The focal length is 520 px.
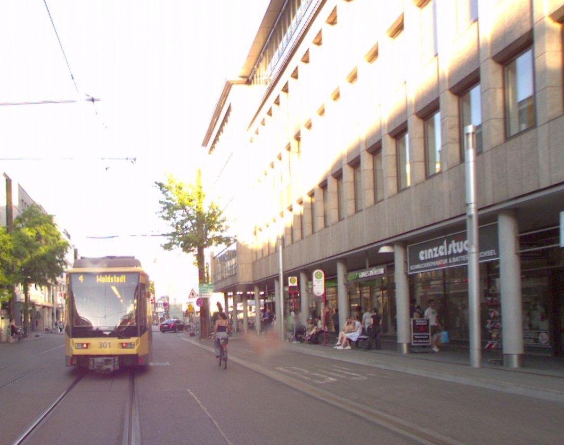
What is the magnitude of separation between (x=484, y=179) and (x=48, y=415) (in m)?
12.0

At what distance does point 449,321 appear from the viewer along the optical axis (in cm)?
2344

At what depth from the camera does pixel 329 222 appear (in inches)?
972

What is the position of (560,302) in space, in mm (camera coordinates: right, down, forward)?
(7718, 2470, 17655)

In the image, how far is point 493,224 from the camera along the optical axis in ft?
49.9

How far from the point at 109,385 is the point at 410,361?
851 centimetres

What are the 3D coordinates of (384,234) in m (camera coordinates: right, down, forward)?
(3.28, 0.53, 19.85)

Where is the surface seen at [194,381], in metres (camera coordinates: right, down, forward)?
(-2.09, 3.78, 12.12)

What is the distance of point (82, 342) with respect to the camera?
39.3ft

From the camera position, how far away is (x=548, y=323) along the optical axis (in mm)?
17915

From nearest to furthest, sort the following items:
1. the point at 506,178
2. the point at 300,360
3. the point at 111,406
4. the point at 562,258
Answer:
1. the point at 111,406
2. the point at 506,178
3. the point at 300,360
4. the point at 562,258

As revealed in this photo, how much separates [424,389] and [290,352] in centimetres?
1086

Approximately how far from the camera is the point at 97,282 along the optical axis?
13.0 m

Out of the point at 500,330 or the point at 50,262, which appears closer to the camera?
the point at 500,330

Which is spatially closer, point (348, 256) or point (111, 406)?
point (111, 406)

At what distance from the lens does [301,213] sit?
29.6 m

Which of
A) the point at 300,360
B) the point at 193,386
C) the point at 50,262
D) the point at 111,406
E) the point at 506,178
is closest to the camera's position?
the point at 111,406

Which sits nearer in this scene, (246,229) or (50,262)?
(246,229)

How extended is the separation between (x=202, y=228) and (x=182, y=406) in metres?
26.9

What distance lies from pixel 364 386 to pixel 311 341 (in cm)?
1403

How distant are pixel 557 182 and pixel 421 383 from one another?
493cm

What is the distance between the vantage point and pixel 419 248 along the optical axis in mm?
18415

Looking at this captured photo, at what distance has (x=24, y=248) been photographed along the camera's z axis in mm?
33487
